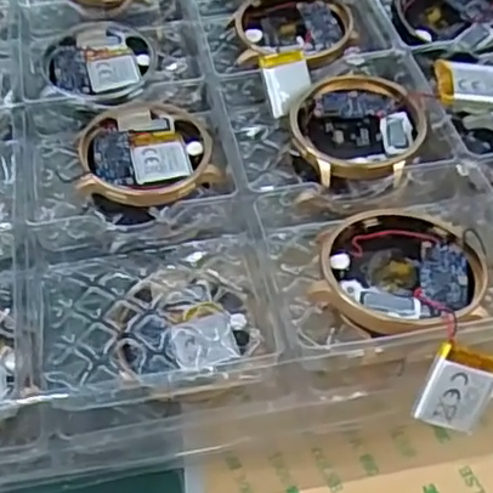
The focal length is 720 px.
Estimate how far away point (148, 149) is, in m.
0.244
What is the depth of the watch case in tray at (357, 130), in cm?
24.7
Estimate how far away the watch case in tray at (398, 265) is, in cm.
20.5
